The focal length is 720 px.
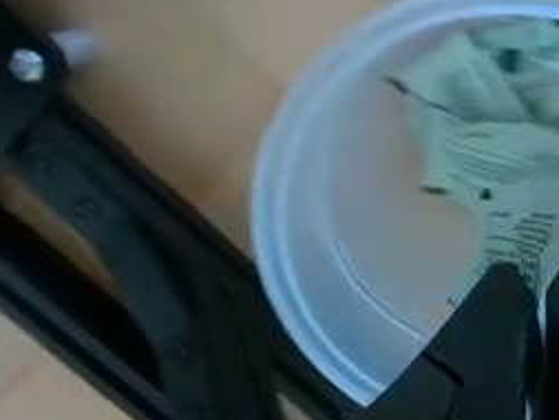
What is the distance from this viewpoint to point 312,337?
16.6 cm

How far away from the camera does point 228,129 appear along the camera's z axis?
245 millimetres

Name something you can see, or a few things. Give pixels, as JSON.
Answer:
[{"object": "Stevia packet", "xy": [520, 215]}]

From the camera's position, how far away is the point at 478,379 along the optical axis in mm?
66

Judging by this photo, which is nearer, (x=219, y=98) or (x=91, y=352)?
(x=219, y=98)

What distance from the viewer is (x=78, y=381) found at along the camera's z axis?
312mm

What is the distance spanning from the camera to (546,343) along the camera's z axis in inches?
3.26

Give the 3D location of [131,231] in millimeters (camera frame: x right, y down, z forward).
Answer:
(-44, 6, 239)

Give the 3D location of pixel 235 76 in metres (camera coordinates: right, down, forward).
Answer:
(-0.013, -0.043, 0.236)

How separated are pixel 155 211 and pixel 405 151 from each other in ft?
0.273

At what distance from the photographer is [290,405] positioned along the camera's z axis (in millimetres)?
268

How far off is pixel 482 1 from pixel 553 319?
0.214ft

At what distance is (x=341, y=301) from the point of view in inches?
6.88

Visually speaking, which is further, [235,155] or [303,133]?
[235,155]

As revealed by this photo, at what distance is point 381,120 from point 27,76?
10.4 centimetres

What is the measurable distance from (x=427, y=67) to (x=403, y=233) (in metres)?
0.064

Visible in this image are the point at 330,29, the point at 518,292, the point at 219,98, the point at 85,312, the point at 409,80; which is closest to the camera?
the point at 518,292

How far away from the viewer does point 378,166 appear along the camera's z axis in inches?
8.95
